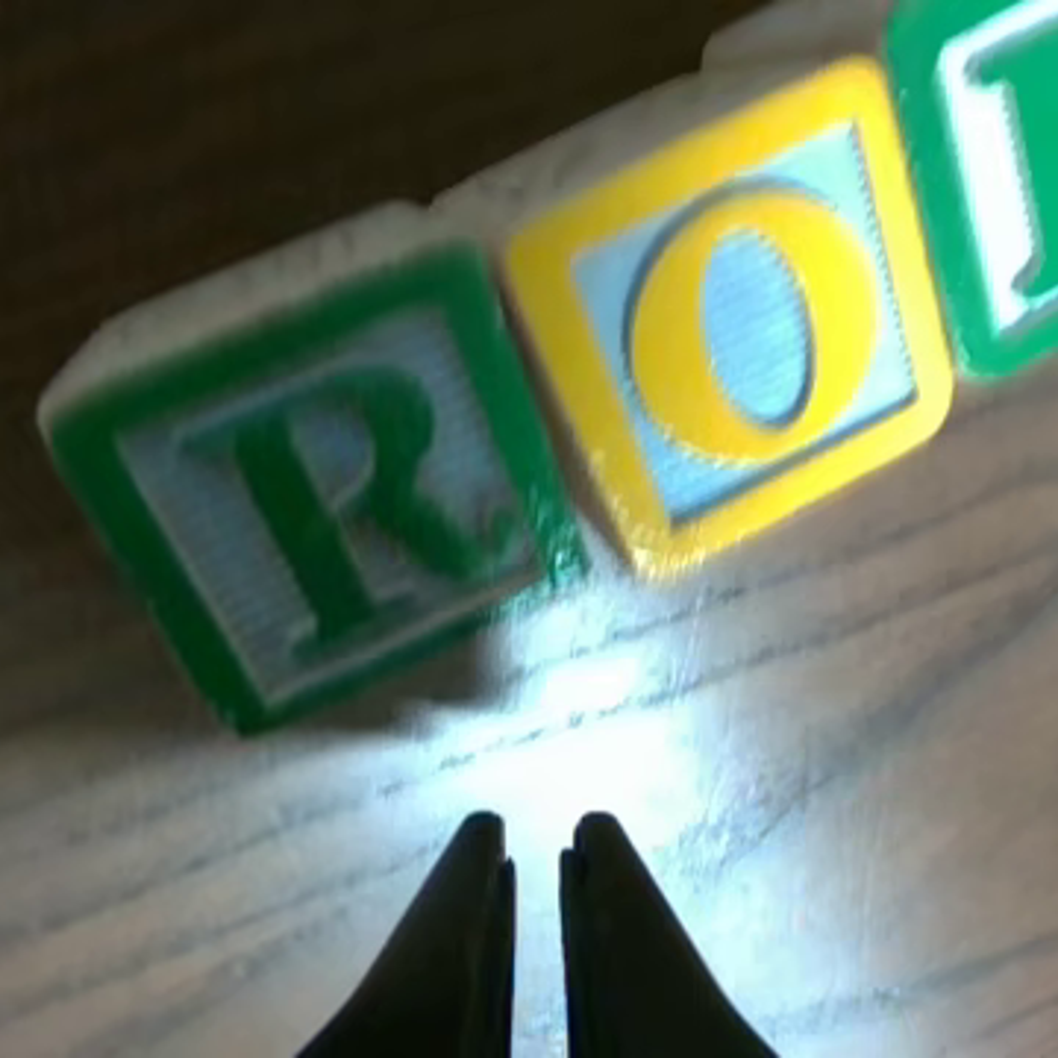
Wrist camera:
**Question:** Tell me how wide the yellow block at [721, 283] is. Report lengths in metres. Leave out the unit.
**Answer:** 0.029

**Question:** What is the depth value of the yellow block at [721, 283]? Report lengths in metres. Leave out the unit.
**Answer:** 0.067

